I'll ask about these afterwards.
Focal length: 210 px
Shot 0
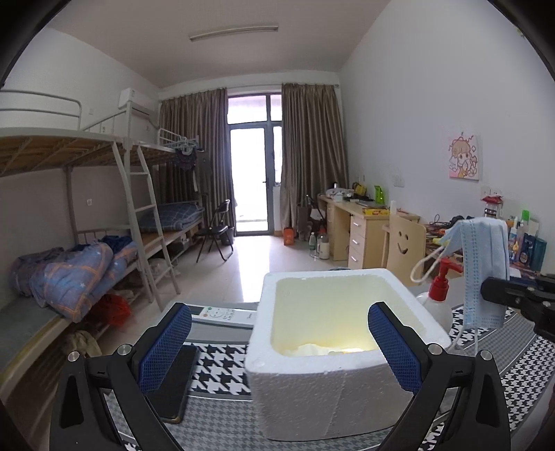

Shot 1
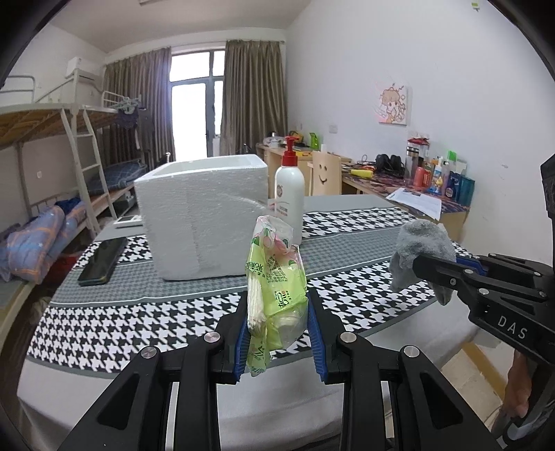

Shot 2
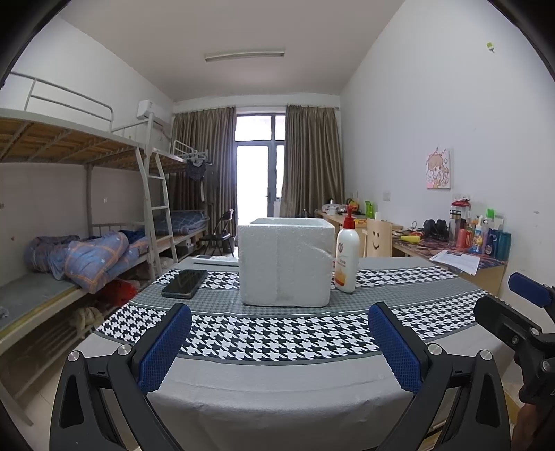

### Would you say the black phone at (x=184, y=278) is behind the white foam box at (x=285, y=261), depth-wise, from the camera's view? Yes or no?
Yes

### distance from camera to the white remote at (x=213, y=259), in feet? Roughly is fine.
2 ft

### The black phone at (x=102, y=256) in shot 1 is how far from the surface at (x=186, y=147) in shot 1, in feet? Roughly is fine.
12 ft

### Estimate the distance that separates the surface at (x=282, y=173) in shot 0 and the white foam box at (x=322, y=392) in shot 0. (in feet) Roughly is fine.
11 ft

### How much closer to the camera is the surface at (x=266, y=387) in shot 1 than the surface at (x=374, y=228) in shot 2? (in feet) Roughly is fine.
4 ft

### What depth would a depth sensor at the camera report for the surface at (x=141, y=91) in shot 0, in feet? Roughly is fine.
7 ft

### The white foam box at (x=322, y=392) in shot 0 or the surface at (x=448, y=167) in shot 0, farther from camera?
The surface at (x=448, y=167) in shot 0

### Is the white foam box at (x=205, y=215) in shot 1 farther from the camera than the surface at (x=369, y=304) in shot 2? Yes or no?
No

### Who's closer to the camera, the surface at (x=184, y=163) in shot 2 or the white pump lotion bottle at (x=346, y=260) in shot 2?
The white pump lotion bottle at (x=346, y=260) in shot 2

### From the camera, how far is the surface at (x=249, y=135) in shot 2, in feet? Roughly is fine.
12 ft

